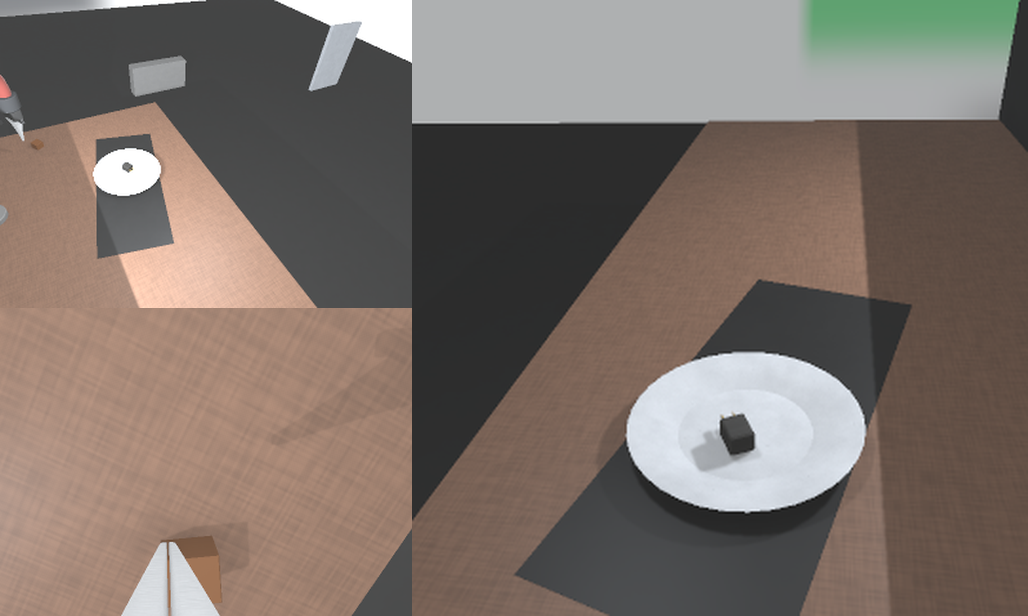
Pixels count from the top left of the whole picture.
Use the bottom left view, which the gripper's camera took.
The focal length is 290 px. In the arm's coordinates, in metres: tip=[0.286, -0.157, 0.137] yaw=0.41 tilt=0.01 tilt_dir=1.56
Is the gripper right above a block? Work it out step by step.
Block: at (200, 564)
Going straight down, the gripper lands at: (165, 490)
Offset right in the image ≈ 0.020 m
Offset up in the image ≈ -0.038 m
Image right, in the arm's axes = (cos(yaw), sin(yaw)) = (cos(0.41), sin(0.41)) = (0.917, 0.399)
Image up, in the arm's axes = (-sin(yaw), cos(yaw)) = (-0.399, 0.917)
Move = offset right × image right + offset up × image up = 0.020 × (0.917, 0.399) + (-0.038) × (-0.399, 0.917) = (0.034, -0.027) m
Goal = tip + move = (0.286, -0.157) + (0.034, -0.027) = (0.320, -0.184) m
Length of the move = √(0.034² + (-0.027)²) = 0.043 m
Lined up (within 0.02 m)? 0.043 ≥ 0.02, so no
